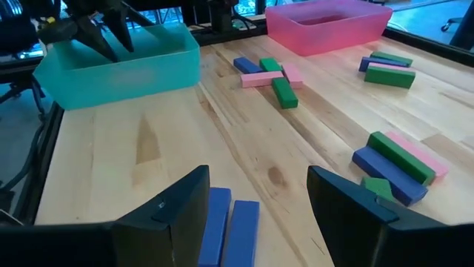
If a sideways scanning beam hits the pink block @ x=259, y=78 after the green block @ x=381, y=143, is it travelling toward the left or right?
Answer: Left
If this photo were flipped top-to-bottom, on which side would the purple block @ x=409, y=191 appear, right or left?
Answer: Right
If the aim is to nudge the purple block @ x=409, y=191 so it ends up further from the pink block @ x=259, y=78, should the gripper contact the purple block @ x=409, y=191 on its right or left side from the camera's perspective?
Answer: Left
